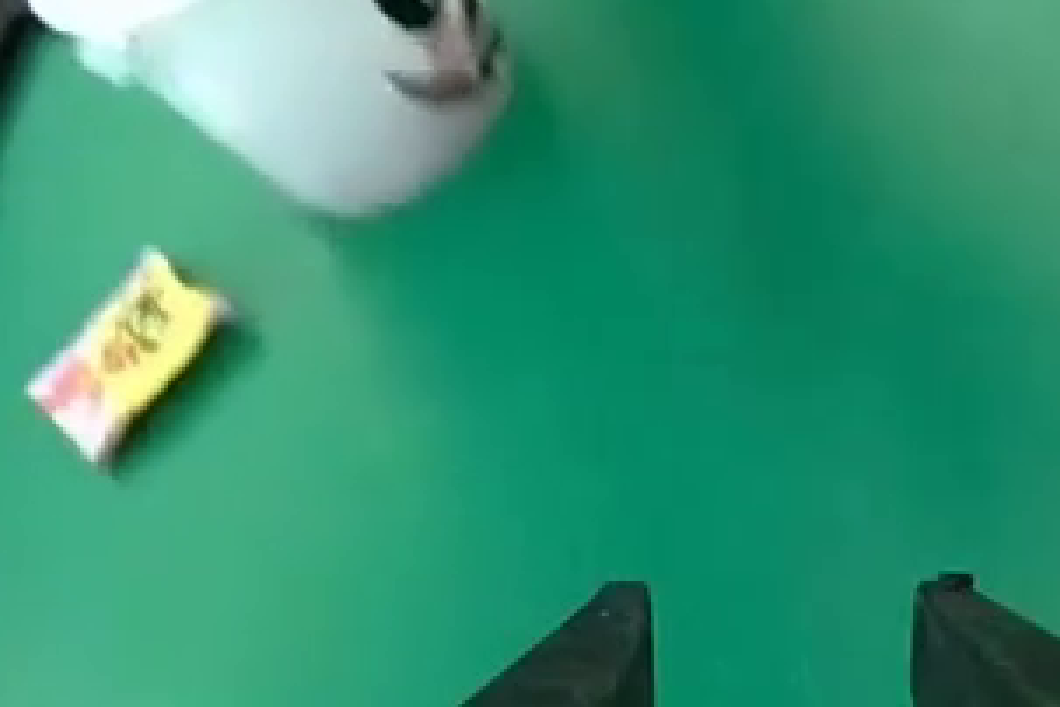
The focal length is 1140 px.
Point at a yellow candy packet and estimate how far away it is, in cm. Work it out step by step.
Position in the image: (148, 334)
Edge pixels: (61, 428), (189, 284)
Span in pixels = √((189 − 61)² + (428 − 284)²) = 193 px
Physical span ≈ 7.5 cm
Depth = focal length × physical span ÷ span in pixels = 1140 × 7.5 ÷ 193 = 44.3 cm
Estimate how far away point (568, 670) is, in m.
0.085
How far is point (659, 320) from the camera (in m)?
0.358
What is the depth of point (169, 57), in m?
0.367
